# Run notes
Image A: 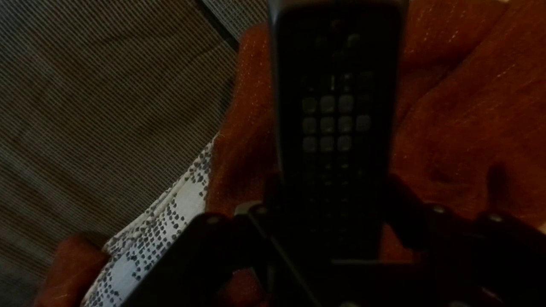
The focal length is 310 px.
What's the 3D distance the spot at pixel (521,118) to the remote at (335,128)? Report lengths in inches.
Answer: I get 8.9 inches.
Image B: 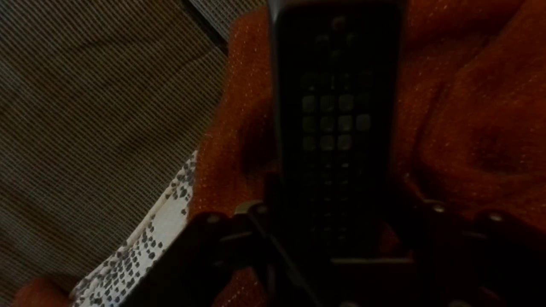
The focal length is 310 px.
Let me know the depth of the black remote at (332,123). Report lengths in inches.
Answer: Estimated at 4.8 inches.
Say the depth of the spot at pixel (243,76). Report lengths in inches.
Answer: I'd estimate 10.1 inches.
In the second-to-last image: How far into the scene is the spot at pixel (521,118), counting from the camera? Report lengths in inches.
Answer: I'd say 10.2 inches.
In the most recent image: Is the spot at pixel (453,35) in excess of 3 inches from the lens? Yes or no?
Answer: Yes.
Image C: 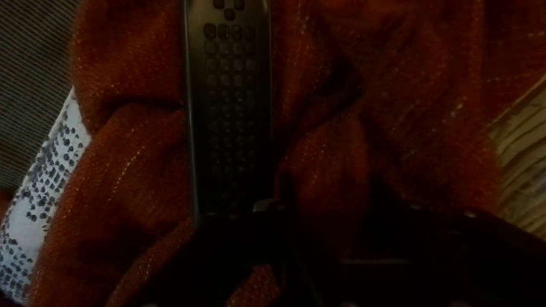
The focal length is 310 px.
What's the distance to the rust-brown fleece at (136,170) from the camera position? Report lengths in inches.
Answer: It's roughly 7.3 inches from the lens.
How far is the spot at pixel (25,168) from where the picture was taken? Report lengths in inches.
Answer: 15.5 inches from the camera.
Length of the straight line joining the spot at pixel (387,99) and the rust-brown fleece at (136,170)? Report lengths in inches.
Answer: Roughly 5.7 inches.
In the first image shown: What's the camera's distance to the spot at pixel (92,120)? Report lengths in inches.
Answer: Around 16.8 inches.
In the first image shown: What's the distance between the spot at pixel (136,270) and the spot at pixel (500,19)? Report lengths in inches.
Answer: It's about 16.2 inches.
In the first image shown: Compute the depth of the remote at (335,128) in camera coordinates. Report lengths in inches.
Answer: Roughly 5.0 inches.
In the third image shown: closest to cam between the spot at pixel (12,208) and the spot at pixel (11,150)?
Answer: Looks like the spot at pixel (12,208).
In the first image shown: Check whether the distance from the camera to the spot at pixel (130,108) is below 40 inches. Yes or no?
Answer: Yes.
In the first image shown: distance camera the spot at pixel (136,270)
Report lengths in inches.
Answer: Its depth is about 13.3 inches.
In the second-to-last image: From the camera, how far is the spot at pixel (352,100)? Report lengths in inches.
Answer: It's about 4.6 inches away.
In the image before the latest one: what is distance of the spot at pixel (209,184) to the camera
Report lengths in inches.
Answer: Maybe 7.8 inches.
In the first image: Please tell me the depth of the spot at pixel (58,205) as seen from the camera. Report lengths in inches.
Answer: The spot at pixel (58,205) sits about 18.0 inches away.
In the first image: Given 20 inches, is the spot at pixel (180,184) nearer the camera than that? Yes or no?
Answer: Yes.
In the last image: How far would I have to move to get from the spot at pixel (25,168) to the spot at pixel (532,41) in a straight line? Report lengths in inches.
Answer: 20.0 inches
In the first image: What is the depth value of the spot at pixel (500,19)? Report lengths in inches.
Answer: Approximately 9.8 inches.
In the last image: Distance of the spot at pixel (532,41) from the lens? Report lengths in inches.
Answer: Close to 6.2 inches.
